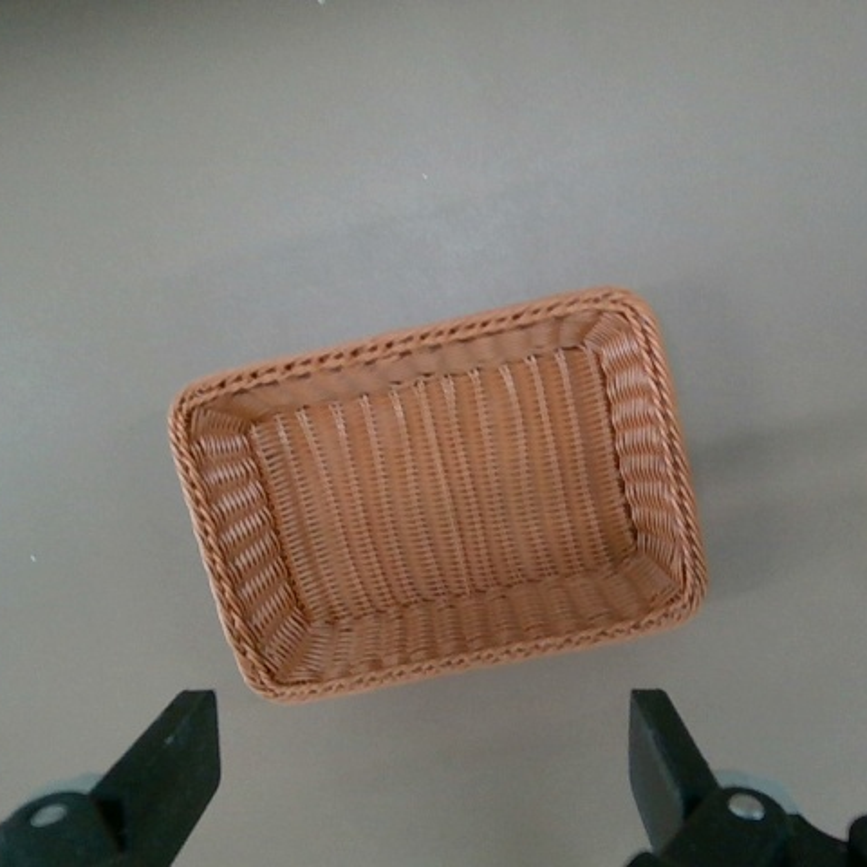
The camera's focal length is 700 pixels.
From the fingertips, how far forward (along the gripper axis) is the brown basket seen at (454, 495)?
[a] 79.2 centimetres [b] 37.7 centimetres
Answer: [b] 37.7 centimetres
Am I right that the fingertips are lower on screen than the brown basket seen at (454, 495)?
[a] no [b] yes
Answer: [b] yes
